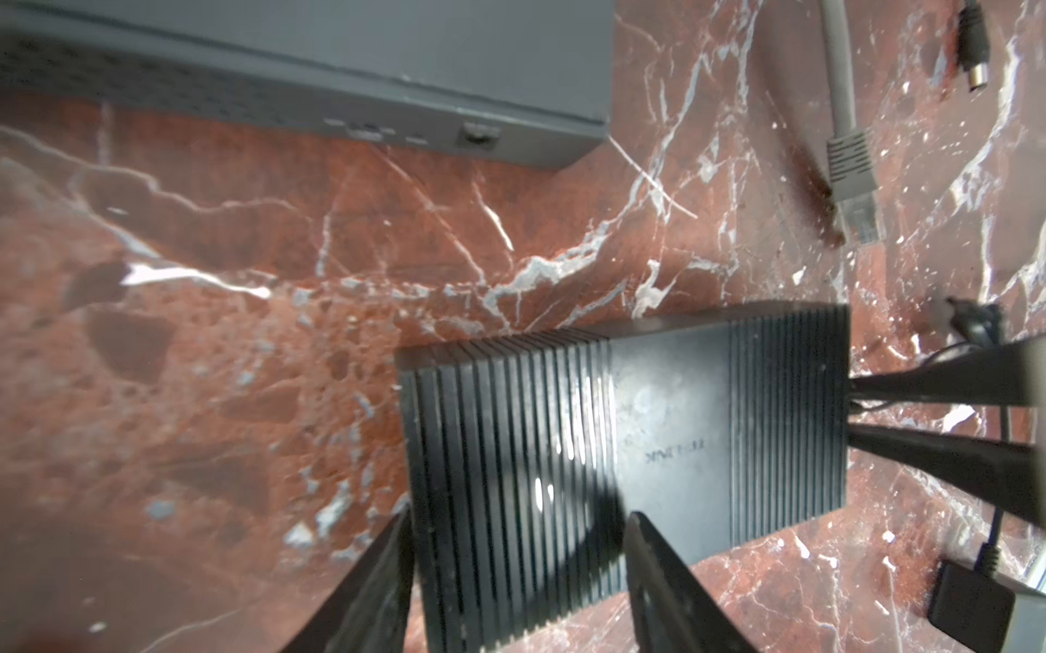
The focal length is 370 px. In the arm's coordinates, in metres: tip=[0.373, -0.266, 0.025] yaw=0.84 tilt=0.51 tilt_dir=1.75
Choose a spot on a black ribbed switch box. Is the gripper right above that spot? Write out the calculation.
Black ribbed switch box: at (681, 418)
Where the gripper would land: (517, 537)
Error right in the image ≈ 0.043 m
Error up in the image ≈ 0.027 m
Image right, in the arm's axes = (cos(yaw), sin(yaw)) = (cos(0.84), sin(0.84)) = (0.667, 0.745)
Image up, in the arm's axes = (-sin(yaw), cos(yaw)) = (-0.745, 0.667)
Move = error right × image right + error up × image up = 0.043 × (0.667, 0.745) + 0.027 × (-0.745, 0.667) = (0.009, 0.050) m
Goal = tip + move = (0.373, -0.266) + (0.009, 0.050) = (0.382, -0.216) m
Length of the move = √(0.009² + 0.050²) = 0.051 m
Lined up (within 0.02 m)? 0.051 ≥ 0.02, so no
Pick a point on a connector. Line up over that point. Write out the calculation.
Connector: at (851, 175)
Where the gripper would land: (517, 537)
Error right in the image ≈ 0.136 m
Error up in the image ≈ 0.100 m
Image right, in the arm's axes = (cos(yaw), sin(yaw)) = (cos(0.84), sin(0.84)) = (0.667, 0.745)
Image up, in the arm's axes = (-sin(yaw), cos(yaw)) = (-0.745, 0.667)
Move = error right × image right + error up × image up = 0.136 × (0.667, 0.745) + 0.100 × (-0.745, 0.667) = (0.016, 0.168) m
Goal = tip + move = (0.373, -0.266) + (0.016, 0.168) = (0.389, -0.098) m
Length of the move = √(0.016² + 0.168²) = 0.169 m
Lined up before moving (within 0.02 m)? 0.169 ≥ 0.02, so no
